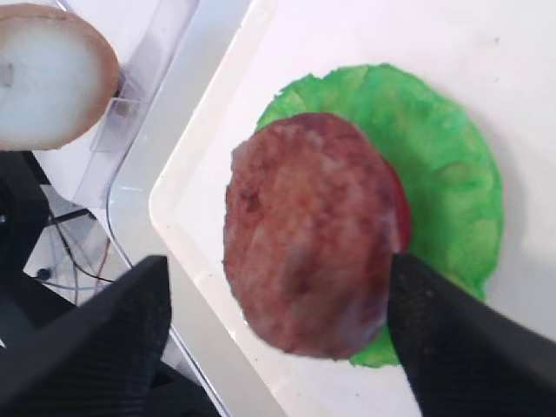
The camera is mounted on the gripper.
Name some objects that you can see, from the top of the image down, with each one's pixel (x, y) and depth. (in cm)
clear plastic container: [145, 36], 27.7 cm
white tray: [496, 58], 15.8 cm
green lettuce leaf: [449, 175], 15.0 cm
red tomato slice: [402, 207], 15.0 cm

